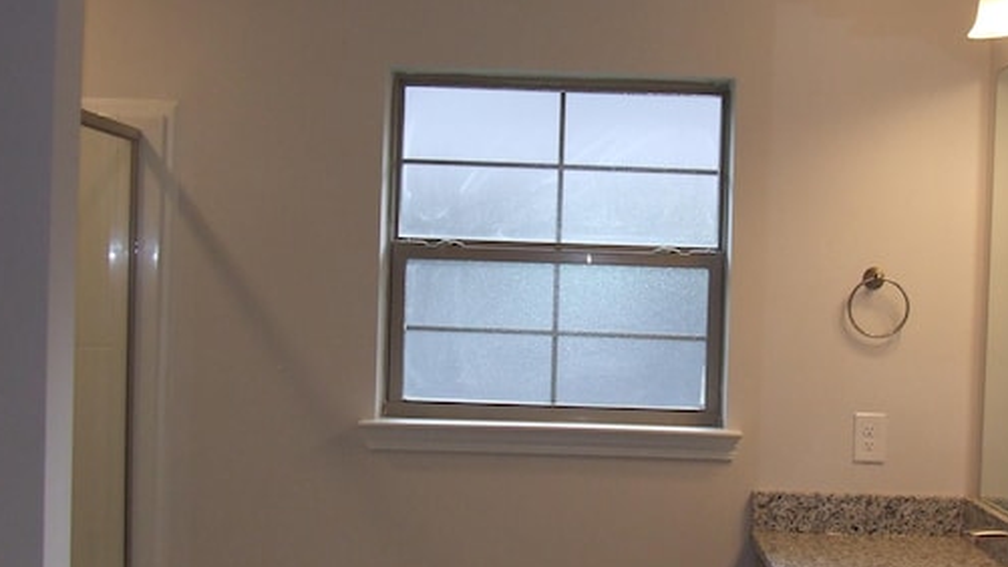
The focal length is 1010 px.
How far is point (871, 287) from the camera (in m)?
2.433
